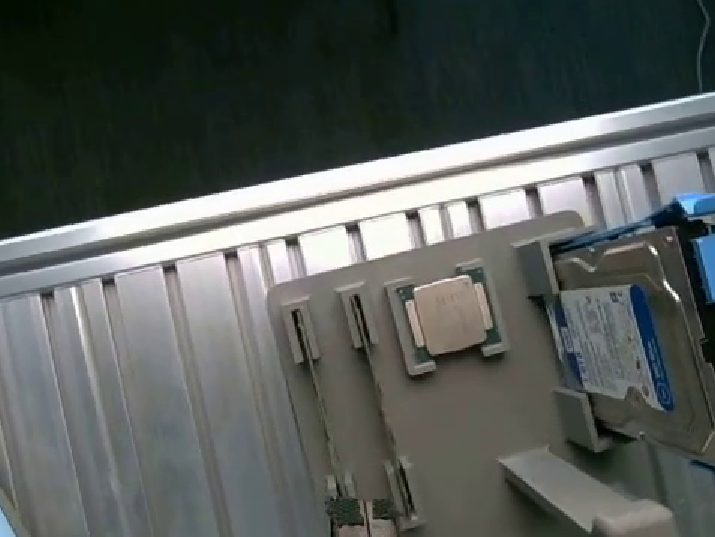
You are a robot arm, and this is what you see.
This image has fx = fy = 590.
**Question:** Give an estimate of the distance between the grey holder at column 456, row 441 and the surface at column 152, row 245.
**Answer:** 9.0 inches

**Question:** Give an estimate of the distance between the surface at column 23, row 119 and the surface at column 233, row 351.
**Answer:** 42.3 inches

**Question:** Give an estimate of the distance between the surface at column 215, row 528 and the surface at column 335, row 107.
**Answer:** 40.0 inches

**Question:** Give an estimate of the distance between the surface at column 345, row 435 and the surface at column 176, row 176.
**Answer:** 37.7 inches

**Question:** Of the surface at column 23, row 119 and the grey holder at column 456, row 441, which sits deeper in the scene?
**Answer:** the surface at column 23, row 119

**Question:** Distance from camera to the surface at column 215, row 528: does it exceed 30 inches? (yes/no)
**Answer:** no

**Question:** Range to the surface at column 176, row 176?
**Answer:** 47.1 inches

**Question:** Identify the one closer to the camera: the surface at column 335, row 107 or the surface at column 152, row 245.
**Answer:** the surface at column 152, row 245

